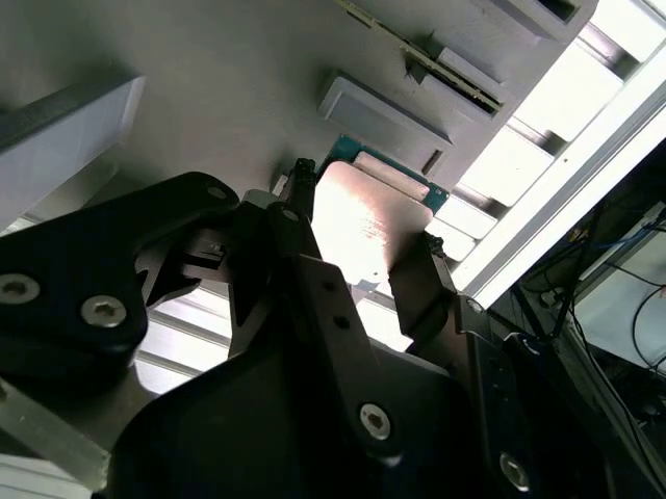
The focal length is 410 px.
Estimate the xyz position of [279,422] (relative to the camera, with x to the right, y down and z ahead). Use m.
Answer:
(-0.008, 0.028, 0.065)

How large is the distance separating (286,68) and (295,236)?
0.10 metres

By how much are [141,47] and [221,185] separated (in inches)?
3.68

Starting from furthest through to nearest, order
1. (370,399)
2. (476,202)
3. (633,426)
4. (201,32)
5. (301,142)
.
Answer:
(633,426)
(476,202)
(301,142)
(201,32)
(370,399)

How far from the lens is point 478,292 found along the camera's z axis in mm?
242

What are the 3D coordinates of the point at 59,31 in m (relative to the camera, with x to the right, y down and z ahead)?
(-0.106, -0.084, 0.159)

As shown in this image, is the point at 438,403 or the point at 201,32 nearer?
the point at 438,403

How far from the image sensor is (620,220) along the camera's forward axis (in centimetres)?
108.9

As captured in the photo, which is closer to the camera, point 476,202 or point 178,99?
point 178,99

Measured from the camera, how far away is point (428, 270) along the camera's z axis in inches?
5.32

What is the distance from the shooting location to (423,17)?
0.15 m

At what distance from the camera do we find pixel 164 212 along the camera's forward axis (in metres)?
0.09

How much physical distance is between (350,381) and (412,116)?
0.435 feet

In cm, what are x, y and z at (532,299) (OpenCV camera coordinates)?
(57.5, 15.0, 117.5)

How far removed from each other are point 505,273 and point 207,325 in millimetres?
182

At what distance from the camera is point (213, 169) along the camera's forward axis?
0.19 metres

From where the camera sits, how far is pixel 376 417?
0.06m

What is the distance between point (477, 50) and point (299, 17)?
70 millimetres

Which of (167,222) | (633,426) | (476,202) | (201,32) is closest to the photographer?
(167,222)

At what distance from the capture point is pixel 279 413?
6.6cm

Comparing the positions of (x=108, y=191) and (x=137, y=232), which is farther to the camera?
(x=108, y=191)

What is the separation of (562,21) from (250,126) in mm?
122

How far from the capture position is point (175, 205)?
0.09m
